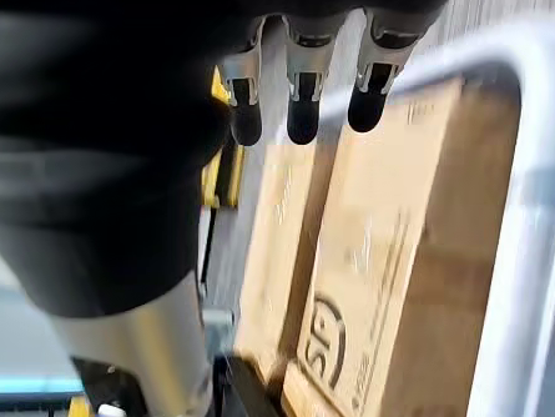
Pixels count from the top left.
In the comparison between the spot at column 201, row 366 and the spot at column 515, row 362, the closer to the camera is the spot at column 201, row 366.
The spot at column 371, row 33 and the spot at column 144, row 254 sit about 8.6 centimetres from each other.
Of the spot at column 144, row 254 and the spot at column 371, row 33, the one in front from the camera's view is the spot at column 144, row 254.
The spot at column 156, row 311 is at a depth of 7.8 centimetres.
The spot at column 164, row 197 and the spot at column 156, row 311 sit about 2.7 centimetres from each other.
